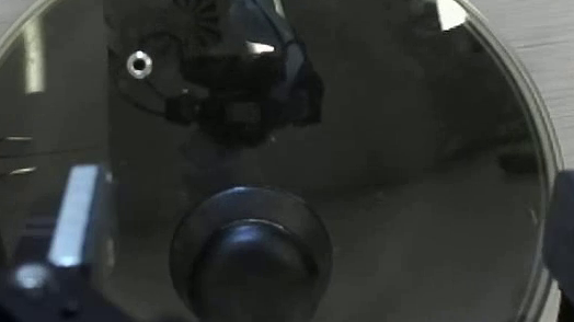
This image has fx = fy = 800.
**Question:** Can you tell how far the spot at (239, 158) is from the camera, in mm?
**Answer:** 304 mm

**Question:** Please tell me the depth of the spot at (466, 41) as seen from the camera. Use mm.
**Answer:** 308 mm

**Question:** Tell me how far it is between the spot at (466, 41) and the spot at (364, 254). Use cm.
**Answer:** 9.3 cm

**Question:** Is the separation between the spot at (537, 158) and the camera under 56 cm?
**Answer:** yes

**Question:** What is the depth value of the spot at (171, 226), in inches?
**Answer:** 11.9 in

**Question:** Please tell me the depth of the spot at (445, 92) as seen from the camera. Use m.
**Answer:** 0.316 m

